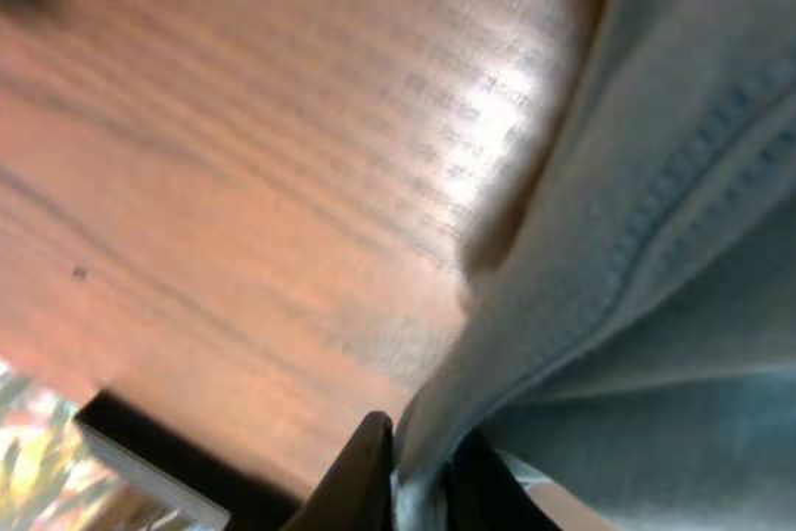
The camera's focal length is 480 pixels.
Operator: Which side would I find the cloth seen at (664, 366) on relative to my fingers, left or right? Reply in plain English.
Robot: Looks like right.
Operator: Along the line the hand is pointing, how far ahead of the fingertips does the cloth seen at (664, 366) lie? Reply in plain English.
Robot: Looks like 0.009 m.
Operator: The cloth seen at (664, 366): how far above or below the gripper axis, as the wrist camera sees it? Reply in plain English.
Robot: Offset is 0.010 m up.
